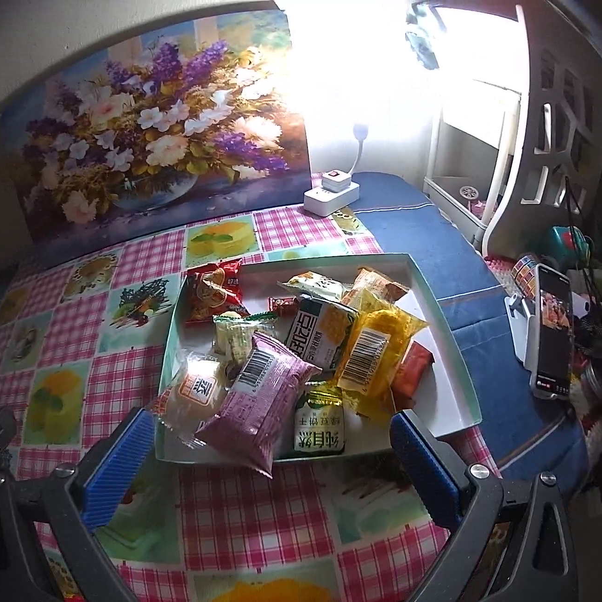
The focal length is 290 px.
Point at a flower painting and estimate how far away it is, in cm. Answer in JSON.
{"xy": [153, 134], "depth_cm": 37.4}
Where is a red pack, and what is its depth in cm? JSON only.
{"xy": [214, 292], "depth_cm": 30.8}
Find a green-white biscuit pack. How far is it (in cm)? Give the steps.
Location: (320, 422)
Opposite edges: (294, 418), (344, 418)
Span in the image = 344 - 294 = 50 px
True span ~ 4.1 cm
Depth = focal length * true span / span in the image = 290 * 4.1 / 50 = 23.8 cm
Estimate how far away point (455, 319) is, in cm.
29.5
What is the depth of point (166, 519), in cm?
19.6
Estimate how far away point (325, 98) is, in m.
0.423
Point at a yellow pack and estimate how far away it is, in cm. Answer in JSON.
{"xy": [376, 352], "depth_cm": 19.8}
